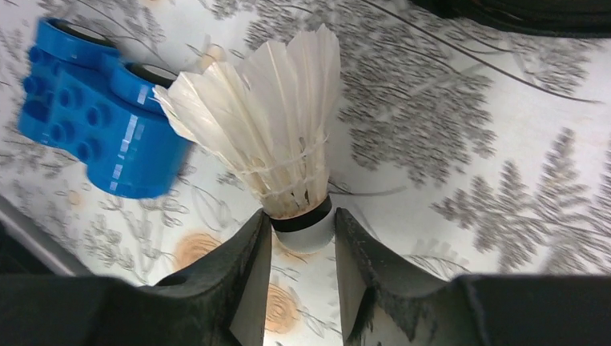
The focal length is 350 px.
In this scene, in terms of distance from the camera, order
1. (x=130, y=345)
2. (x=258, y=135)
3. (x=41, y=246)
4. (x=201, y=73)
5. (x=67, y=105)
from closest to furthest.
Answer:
(x=130, y=345) → (x=258, y=135) → (x=67, y=105) → (x=201, y=73) → (x=41, y=246)

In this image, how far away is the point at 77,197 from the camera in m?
0.20

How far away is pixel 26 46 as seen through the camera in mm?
198

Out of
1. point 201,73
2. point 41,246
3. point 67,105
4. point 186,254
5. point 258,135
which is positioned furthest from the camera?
point 41,246

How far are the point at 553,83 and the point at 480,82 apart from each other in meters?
0.02

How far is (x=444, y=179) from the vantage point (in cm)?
13.7

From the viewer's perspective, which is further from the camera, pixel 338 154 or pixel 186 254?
pixel 186 254

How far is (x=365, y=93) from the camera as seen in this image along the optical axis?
14.2 centimetres

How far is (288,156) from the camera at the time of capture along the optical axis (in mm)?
122

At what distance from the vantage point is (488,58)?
0.13 meters

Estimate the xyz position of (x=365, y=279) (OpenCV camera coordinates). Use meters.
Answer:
(0.013, 0.024, 0.077)

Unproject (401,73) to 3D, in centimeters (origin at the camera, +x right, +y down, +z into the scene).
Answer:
(3.8, -3.9, 13.6)

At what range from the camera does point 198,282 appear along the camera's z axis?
0.238ft

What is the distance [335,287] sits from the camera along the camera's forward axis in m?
0.16

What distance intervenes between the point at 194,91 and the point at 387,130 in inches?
3.00

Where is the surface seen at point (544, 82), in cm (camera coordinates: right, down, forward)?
(8.4, -3.2, 12.1)

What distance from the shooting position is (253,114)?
0.369 feet

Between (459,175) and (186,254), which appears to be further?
(186,254)

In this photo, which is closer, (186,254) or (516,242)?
(516,242)

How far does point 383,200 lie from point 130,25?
151 millimetres

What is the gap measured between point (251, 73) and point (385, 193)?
0.242 feet

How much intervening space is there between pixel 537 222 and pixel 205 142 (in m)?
0.12

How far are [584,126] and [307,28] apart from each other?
0.11 metres
